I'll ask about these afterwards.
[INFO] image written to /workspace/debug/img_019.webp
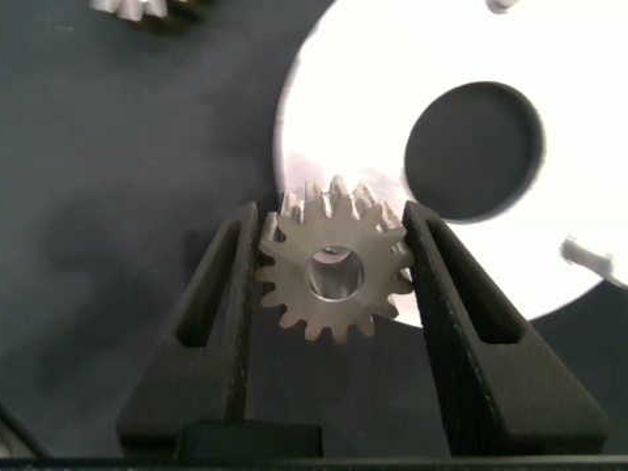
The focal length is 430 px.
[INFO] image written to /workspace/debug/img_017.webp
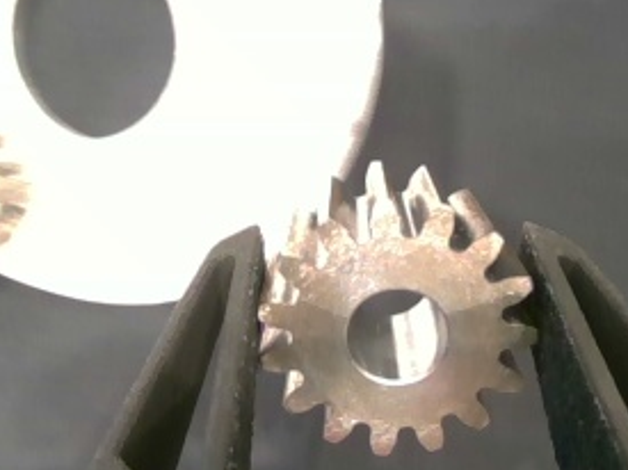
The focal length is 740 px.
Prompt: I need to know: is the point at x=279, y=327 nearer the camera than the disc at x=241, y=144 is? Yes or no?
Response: yes

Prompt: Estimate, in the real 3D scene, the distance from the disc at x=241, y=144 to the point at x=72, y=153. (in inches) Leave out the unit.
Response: 1.8

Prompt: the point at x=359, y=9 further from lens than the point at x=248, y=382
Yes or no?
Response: yes

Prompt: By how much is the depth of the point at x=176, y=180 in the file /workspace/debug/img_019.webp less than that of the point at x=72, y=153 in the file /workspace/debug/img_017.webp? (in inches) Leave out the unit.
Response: 1.3

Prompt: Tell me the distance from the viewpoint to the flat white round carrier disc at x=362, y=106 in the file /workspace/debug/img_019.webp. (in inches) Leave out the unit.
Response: 5.9

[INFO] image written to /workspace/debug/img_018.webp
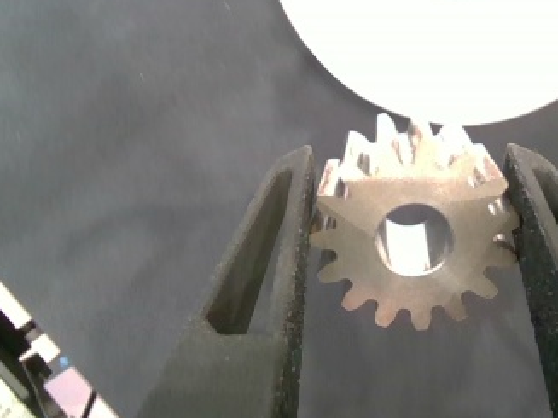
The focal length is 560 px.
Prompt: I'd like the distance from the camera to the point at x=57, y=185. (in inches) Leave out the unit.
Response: 9.6

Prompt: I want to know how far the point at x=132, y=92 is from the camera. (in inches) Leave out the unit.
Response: 9.0

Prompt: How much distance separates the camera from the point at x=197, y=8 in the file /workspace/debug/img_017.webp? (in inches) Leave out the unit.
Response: 7.5

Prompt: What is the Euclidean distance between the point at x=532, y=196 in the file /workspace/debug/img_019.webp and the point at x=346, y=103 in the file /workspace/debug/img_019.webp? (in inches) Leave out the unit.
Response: 3.0

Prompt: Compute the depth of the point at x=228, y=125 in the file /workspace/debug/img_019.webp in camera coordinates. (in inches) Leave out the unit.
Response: 6.2

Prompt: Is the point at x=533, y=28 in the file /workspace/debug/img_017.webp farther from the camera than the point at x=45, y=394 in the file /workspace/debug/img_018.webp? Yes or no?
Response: no

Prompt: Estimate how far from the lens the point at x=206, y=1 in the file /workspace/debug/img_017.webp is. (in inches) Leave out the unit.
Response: 7.4

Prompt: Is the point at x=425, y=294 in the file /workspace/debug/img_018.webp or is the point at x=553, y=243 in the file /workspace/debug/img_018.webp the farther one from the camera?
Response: point at x=425, y=294 in the file /workspace/debug/img_018.webp

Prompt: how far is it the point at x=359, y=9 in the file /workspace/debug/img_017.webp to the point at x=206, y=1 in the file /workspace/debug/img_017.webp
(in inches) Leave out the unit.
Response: 1.5

